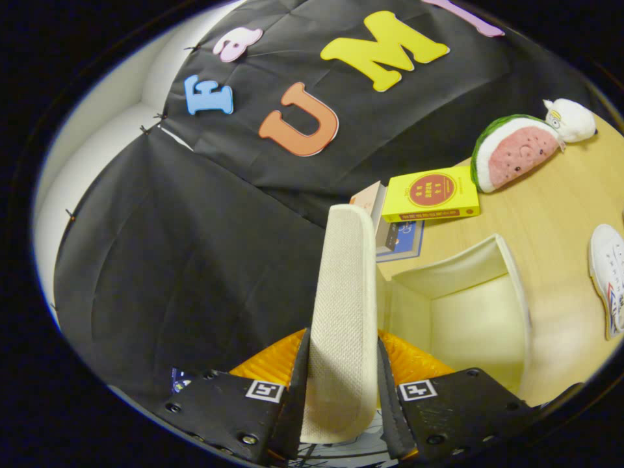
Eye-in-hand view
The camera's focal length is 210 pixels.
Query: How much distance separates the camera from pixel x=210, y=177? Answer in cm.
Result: 92.4 cm.
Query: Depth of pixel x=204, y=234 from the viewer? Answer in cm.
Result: I'd say 85.9 cm.
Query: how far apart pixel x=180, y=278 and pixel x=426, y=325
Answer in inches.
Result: It's about 35.7 in.
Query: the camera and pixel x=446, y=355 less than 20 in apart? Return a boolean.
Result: true
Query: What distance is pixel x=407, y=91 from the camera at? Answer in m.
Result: Maybe 0.494 m.
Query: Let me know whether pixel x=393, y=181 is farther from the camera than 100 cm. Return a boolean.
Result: false
